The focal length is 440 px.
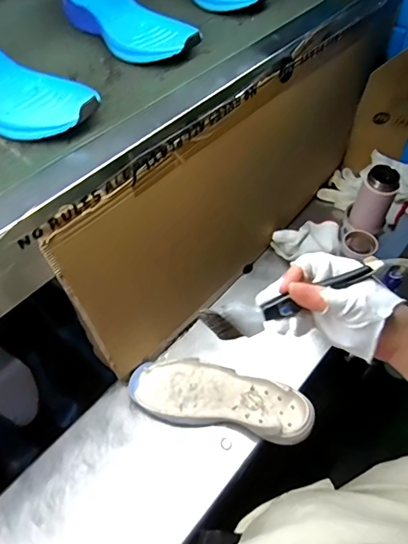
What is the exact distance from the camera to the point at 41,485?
676mm

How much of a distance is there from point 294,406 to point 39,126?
1.737 ft

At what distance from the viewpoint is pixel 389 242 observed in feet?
3.09

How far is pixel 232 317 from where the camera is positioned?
0.37 metres

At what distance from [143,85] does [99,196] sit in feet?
0.55

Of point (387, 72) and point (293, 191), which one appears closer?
point (387, 72)

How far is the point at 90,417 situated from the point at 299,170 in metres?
0.62

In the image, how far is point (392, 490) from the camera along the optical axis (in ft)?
1.07

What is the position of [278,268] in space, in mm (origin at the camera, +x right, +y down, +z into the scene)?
(150, -9, 874)

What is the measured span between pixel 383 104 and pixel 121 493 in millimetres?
841

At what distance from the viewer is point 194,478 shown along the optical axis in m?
0.68

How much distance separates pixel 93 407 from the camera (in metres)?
0.73

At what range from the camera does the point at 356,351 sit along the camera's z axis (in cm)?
37.7

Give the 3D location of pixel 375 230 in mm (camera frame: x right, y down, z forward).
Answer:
(343, -82, 855)

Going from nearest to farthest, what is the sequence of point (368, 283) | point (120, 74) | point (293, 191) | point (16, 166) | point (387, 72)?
point (368, 283) → point (16, 166) → point (120, 74) → point (387, 72) → point (293, 191)

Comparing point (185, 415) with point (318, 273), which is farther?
point (185, 415)

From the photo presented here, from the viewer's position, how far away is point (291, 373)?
69.1 centimetres

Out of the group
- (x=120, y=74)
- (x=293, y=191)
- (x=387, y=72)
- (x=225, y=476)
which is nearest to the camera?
(x=120, y=74)

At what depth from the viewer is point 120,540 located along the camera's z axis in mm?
645

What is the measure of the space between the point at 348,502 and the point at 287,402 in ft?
1.20

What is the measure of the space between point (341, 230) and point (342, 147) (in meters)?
0.20

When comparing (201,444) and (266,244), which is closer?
(201,444)

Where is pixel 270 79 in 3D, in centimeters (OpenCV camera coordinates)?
(8.9, -25.6, 56.4)
